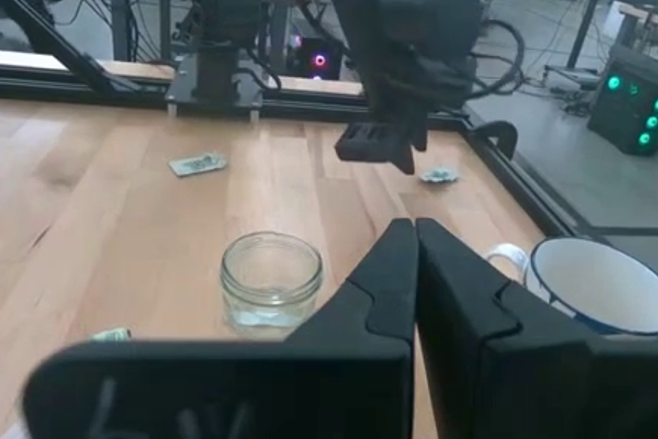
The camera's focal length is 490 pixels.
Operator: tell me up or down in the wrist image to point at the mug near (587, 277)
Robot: down
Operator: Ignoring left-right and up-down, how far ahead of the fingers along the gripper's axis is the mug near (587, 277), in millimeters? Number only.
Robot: 170
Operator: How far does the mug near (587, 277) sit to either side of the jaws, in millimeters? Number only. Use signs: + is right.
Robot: 127
